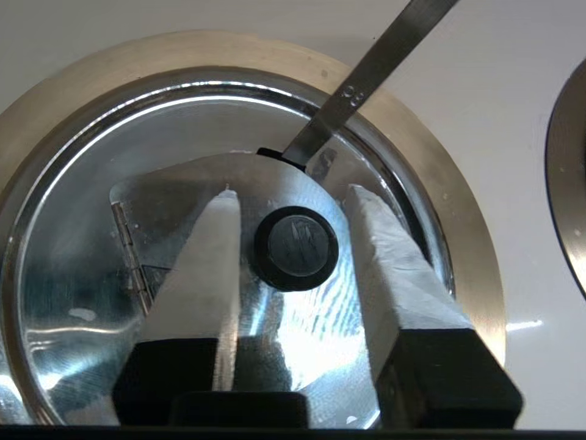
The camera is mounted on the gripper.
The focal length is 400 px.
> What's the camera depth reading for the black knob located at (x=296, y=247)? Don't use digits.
Twenty centimetres.
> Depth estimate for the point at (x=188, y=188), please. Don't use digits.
Twenty-two centimetres.
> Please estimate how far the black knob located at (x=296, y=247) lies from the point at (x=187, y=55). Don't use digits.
Fourteen centimetres.
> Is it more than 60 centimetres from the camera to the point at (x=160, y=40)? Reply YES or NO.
NO.
